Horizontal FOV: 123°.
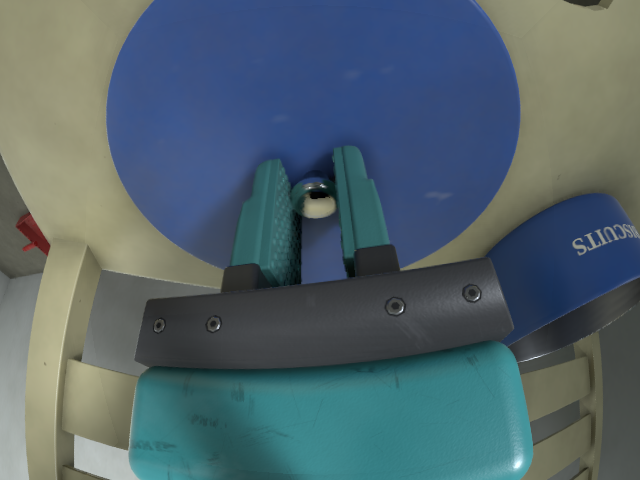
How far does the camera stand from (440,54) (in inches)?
3.36

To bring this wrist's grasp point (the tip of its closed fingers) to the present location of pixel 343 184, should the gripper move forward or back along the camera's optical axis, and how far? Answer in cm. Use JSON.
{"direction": "back", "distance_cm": 3.1}

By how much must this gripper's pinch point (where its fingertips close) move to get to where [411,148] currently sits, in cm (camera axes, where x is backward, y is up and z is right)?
(1.1, 1.5, 4.1)

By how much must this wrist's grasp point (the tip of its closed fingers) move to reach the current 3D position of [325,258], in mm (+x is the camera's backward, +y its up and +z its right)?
(-52, -35, 5)

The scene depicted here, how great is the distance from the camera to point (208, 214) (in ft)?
0.481

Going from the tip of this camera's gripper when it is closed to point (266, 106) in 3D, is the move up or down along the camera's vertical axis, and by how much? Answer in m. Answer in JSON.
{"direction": "up", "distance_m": 0.026}

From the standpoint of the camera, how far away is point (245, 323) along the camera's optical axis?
2.63 inches

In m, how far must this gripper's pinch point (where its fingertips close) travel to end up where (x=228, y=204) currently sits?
0.045

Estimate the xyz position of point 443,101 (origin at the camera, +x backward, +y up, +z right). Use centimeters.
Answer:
(-10.0, 5.4, 4.8)

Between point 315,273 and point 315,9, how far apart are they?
0.505ft

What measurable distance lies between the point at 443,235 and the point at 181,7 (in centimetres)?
17.1

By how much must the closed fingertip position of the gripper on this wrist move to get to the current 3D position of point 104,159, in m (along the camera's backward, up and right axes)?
(-0.017, 0.026, -0.131)

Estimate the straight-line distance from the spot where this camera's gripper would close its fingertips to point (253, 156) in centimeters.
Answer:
3.0

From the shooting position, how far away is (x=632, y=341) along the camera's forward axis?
1.403ft

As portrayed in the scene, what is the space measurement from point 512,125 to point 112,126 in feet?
0.575

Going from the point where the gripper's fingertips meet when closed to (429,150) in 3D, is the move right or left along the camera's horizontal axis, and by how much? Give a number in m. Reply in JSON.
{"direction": "right", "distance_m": 0.049}

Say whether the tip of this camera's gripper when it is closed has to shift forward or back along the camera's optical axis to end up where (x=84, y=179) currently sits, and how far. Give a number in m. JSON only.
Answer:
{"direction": "forward", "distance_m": 0.027}

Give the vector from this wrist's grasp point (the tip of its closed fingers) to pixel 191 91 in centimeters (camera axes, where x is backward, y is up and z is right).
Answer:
(3.5, 3.1, -4.5)

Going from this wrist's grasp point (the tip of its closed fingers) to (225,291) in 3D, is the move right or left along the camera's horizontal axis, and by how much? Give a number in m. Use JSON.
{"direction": "left", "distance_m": 0.024}

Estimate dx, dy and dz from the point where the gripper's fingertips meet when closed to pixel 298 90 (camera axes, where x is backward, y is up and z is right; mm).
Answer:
(32, 30, -6)
